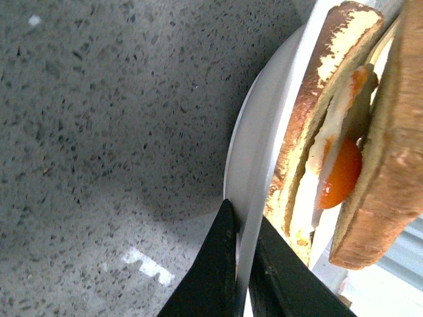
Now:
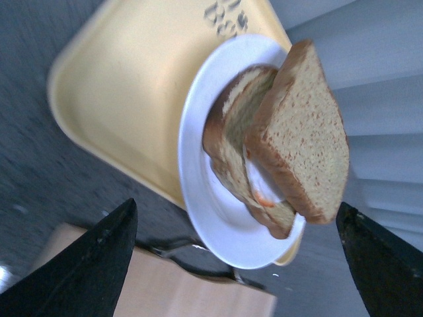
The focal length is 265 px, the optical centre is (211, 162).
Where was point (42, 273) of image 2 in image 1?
on the gripper
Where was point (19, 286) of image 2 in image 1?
on the gripper
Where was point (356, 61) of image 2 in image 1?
out of view
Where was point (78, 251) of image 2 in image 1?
on the gripper
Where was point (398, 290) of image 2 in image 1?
on the gripper
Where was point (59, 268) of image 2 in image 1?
on the gripper
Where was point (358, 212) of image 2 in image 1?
on the gripper
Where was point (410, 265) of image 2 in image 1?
on the gripper
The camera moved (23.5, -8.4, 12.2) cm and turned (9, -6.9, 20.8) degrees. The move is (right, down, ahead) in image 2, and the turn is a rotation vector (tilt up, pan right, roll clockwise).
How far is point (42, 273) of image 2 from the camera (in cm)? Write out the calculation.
In image 1: it moves with the camera, so can't triangulate
Depth by eye ≈ 6.5 cm
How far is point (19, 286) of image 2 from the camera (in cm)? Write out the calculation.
In image 1: it moves with the camera, so can't triangulate
Depth by eye ≈ 6.1 cm
